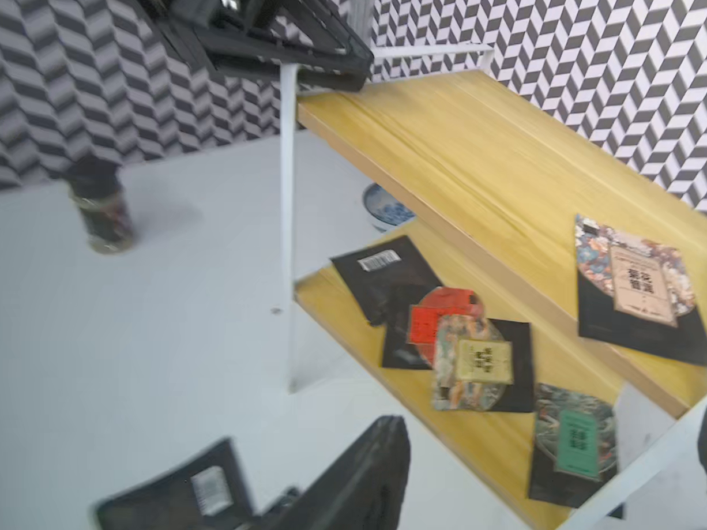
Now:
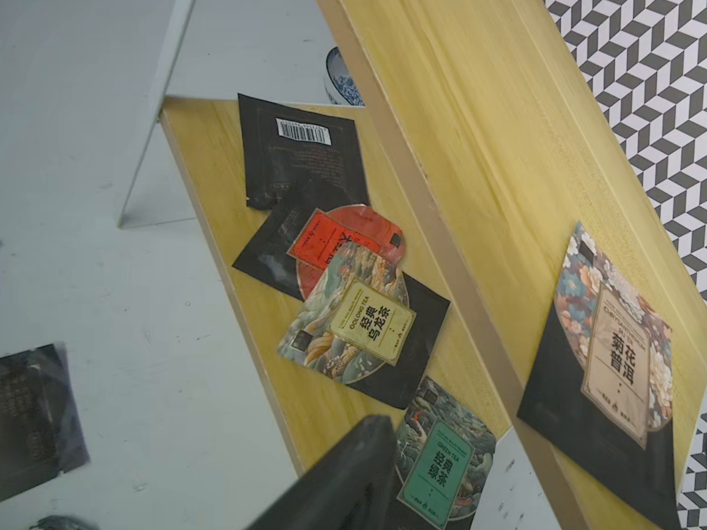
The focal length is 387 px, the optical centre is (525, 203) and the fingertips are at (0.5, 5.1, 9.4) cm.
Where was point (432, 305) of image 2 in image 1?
[518, 331]
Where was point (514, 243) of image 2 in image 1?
[539, 248]
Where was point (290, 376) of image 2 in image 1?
[448, 420]
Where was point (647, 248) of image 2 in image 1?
[641, 207]
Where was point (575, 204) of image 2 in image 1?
[572, 205]
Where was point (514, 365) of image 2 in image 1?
[566, 313]
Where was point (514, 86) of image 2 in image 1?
[495, 153]
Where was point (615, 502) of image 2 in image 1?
[666, 362]
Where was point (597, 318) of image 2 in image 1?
[612, 265]
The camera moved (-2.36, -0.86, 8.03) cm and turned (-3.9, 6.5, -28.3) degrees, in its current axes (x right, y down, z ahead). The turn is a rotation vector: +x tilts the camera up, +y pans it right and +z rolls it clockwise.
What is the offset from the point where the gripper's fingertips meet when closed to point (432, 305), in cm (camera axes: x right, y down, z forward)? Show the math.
In image 1: (518, 331)
Lens distortion: small, but non-square pixels can throw off triangulation
Depth ≈ 30.6 cm
Right of the camera ≈ -7.4 cm
Down from the camera ≈ 7.6 cm
From the fingertips = (right, down, depth) − fingertips = (-7.4, 7.6, 30.6) − (0.5, 5.1, 9.4) = (-7.9, 2.5, 21.2) cm
Between the fingers? no
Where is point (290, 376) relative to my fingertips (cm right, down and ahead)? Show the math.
In image 1: (448, 420)
Lens distortion: small, but non-square pixels can throw off triangulation
Depth ≈ 21.9 cm
Right of the camera ≈ -13.4 cm
Down from the camera ≈ 9.2 cm
From the fingertips = (right, down, depth) − fingertips = (-13.4, 9.2, 21.9) − (0.5, 5.1, 9.4) = (-13.9, 4.1, 12.5) cm
Between the fingers? no
